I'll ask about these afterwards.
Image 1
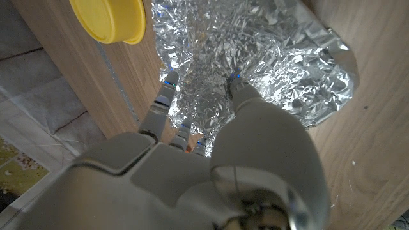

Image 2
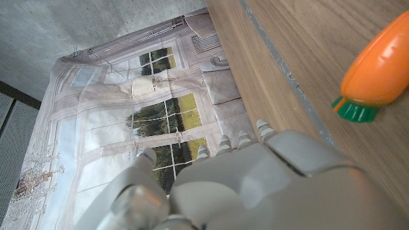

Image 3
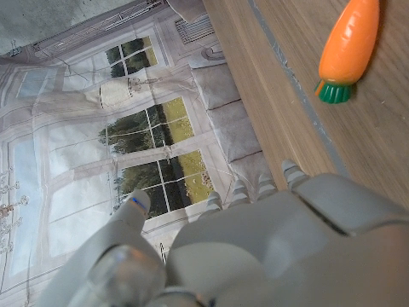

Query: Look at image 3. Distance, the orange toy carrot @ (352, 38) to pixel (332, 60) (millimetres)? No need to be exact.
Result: Roughly 20 mm in a straight line.
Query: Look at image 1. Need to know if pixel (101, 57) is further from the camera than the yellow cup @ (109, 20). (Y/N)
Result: Y
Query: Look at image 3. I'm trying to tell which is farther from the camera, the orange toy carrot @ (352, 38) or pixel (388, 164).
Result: Pixel (388, 164) lies farther out.
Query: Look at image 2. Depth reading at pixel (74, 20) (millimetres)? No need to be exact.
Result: Roughly 861 mm from the viewpoint.
